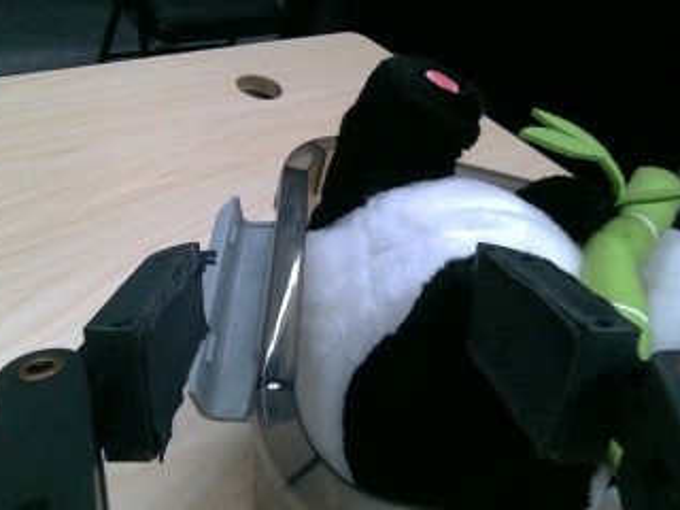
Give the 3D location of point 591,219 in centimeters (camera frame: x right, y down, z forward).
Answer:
(8.3, -1.2, 16.1)

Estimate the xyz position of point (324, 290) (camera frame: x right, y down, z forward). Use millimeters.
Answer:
(-5, 11, 144)

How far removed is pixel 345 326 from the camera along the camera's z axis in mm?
139

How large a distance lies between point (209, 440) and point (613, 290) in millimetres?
189

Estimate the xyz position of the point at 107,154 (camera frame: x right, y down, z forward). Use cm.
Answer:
(-18.2, -7.9, 34.5)

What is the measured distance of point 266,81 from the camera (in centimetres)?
50.1

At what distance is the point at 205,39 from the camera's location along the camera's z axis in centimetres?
108.6

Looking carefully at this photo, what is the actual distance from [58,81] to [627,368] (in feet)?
1.527

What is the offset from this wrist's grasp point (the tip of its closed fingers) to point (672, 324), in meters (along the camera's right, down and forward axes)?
(0.117, 0.017, 0.058)

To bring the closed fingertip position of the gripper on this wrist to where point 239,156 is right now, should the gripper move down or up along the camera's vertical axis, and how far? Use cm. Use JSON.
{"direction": "up", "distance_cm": 9.3}

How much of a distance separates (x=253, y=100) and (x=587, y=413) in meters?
0.444

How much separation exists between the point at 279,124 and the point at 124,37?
141.8cm

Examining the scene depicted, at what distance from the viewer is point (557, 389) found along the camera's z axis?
7.4 centimetres

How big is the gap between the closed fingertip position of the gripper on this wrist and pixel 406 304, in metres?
0.029

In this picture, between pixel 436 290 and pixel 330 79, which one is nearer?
pixel 436 290

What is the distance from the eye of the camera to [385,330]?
5.35 inches

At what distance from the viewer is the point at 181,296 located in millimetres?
83

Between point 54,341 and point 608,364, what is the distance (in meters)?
0.257

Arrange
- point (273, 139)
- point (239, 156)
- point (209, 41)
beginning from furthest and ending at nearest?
1. point (209, 41)
2. point (273, 139)
3. point (239, 156)

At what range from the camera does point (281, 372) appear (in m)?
0.121

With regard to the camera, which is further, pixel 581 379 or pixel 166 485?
pixel 166 485

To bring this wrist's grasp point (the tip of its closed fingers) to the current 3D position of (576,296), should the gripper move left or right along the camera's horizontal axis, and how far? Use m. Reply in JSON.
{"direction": "right", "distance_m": 0.039}

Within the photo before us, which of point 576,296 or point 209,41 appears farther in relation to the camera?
point 209,41

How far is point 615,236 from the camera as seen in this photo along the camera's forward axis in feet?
0.507

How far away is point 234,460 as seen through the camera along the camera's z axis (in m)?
0.226

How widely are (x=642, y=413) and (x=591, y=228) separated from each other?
0.107 metres

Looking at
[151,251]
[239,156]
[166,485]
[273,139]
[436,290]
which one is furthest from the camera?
[273,139]
